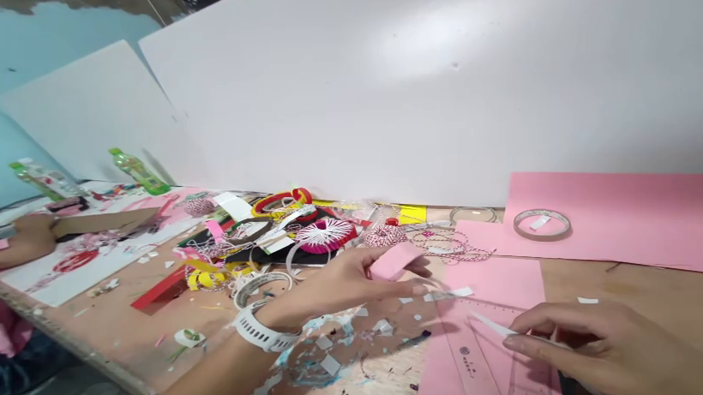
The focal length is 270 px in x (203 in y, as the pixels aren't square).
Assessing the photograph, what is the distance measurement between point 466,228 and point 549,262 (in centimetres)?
14.3

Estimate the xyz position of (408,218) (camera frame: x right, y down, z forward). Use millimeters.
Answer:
(116, 57, 516)

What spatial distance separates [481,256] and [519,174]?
0.20 meters

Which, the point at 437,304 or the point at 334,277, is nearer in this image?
the point at 334,277

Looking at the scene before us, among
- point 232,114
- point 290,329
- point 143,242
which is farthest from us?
point 232,114

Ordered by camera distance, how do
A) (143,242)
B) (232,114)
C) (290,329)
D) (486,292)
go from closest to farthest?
1. (290,329)
2. (486,292)
3. (143,242)
4. (232,114)

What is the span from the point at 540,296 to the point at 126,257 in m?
0.83

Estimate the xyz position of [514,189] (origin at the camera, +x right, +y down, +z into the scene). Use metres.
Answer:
(0.285, -0.020, 0.433)

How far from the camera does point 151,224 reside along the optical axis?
81.5 centimetres

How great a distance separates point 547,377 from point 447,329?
4.21 inches

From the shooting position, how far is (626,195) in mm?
355

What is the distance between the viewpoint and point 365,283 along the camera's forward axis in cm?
25.4

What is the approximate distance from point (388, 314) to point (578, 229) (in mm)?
339

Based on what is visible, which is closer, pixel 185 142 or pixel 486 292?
pixel 486 292

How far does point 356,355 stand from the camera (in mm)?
290

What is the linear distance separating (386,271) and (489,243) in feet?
0.72

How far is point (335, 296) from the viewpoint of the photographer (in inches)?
9.87

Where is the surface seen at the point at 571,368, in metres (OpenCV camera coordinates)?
(0.158, 0.163, 0.155)

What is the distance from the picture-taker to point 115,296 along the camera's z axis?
540 millimetres

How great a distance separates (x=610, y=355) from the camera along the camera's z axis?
0.471 ft

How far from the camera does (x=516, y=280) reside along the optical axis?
12.62 inches

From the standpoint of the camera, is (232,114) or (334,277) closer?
(334,277)

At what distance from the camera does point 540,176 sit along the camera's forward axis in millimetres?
410
